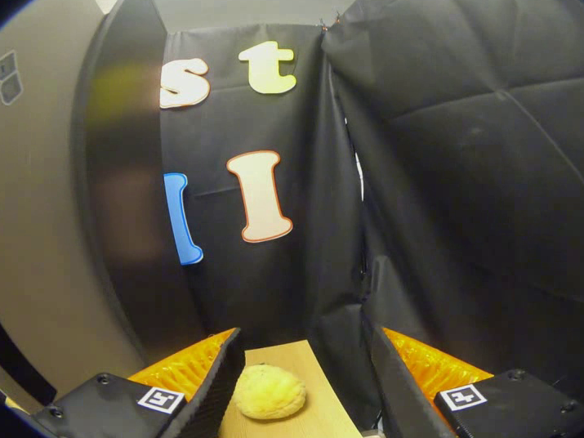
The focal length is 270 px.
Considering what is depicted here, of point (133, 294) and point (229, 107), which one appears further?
point (229, 107)

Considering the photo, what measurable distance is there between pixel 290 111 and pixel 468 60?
0.594m

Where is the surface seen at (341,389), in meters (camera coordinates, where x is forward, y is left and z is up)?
(0.843, -0.186, -0.779)

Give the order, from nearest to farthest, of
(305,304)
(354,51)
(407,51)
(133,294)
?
1. (133,294)
2. (407,51)
3. (354,51)
4. (305,304)

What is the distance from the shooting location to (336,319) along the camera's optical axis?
2.833ft

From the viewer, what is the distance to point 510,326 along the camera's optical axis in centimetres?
34.7

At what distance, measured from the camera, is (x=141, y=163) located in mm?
405

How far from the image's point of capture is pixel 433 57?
1.302 ft

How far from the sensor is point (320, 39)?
32.26 inches

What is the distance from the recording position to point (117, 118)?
29.8 centimetres

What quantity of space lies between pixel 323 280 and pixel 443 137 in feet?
2.067

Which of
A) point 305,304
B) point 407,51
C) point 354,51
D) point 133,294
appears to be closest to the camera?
point 133,294

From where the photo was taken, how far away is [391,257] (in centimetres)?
79.4

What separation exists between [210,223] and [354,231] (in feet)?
1.505

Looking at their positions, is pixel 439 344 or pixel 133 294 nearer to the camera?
pixel 133 294

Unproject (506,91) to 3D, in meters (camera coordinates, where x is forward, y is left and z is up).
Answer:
(0.276, -0.349, 0.243)

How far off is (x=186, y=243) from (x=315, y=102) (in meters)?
0.677

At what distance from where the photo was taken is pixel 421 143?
1.706ft

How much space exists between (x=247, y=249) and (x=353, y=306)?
42.8cm

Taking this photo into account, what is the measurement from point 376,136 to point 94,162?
0.683 metres

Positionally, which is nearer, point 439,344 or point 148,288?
point 148,288

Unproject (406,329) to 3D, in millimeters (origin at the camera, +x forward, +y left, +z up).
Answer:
(718, -362, -403)

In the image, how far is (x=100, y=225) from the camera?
251mm
